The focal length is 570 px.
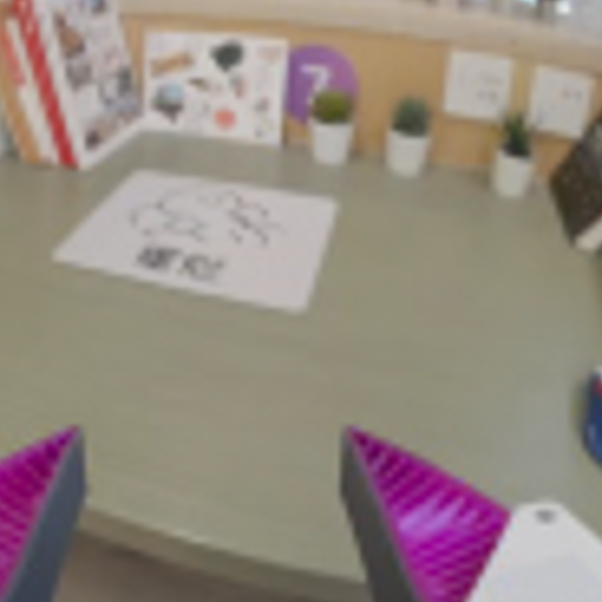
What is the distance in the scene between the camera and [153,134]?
0.794 metres

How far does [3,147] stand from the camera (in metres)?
0.710

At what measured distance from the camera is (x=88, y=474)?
35.6 cm

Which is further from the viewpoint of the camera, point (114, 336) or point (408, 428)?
point (114, 336)

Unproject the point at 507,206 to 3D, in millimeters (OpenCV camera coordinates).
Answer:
(267, -111, 693)

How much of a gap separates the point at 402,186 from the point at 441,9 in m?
0.243

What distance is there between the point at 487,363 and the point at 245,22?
54.0 centimetres

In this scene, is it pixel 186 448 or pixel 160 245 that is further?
pixel 160 245

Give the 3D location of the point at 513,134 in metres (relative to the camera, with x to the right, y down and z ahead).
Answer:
(0.282, -0.203, 0.684)

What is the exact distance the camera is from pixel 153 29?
2.404 feet

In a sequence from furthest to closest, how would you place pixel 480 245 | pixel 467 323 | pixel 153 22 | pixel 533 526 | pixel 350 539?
pixel 153 22
pixel 480 245
pixel 467 323
pixel 350 539
pixel 533 526

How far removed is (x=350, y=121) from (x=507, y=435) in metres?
0.466

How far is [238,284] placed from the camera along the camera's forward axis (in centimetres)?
53.4

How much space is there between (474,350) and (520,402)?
6.8cm

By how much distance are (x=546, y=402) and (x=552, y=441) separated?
4.1cm

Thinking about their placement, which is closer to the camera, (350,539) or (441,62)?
(350,539)

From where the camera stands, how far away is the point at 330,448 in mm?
398

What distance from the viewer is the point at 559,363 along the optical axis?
0.477 m

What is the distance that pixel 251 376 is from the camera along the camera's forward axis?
445 millimetres

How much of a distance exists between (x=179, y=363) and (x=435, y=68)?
511 mm

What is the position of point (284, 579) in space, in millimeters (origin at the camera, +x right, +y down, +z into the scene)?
(-4, 179, 336)

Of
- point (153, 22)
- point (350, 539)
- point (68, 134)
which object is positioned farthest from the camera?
point (153, 22)

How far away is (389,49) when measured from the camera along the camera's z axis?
694 mm
